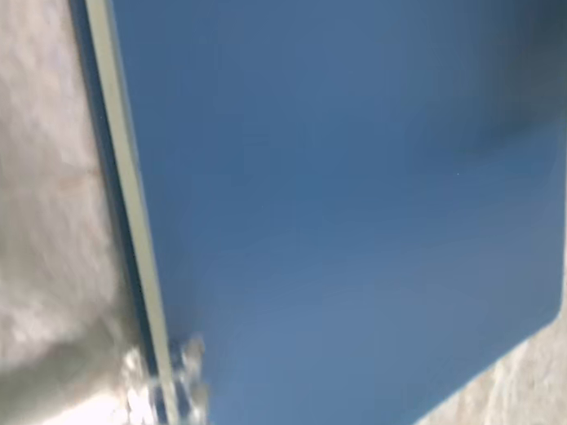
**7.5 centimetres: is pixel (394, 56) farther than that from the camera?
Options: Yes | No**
Yes

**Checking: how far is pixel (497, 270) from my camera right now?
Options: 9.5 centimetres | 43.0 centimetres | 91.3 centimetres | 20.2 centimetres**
20.2 centimetres

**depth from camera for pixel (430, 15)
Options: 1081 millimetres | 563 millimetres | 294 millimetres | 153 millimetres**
153 millimetres

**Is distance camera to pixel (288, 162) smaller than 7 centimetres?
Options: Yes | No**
No

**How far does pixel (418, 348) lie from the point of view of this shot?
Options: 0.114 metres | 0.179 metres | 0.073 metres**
0.179 metres

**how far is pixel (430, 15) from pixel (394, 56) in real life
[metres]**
0.016 metres

